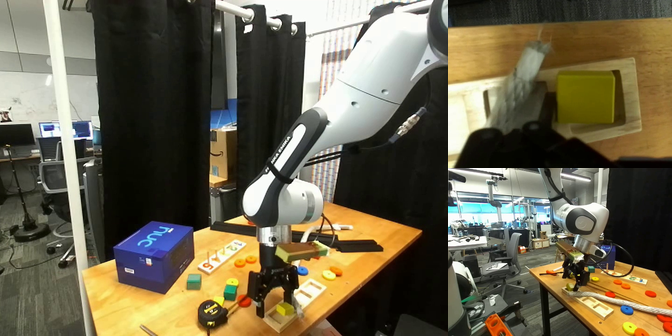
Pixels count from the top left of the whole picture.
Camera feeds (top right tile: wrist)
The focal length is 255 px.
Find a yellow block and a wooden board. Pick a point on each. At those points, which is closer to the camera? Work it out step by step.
Yellow block: pixel (585, 98), depth ~ 13.8 cm
Wooden board: pixel (630, 80), depth ~ 17.5 cm
Depths: 13.8 < 17.5
Closer to the camera: yellow block
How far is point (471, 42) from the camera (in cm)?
16.4
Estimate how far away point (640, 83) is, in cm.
19.3
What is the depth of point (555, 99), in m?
0.144
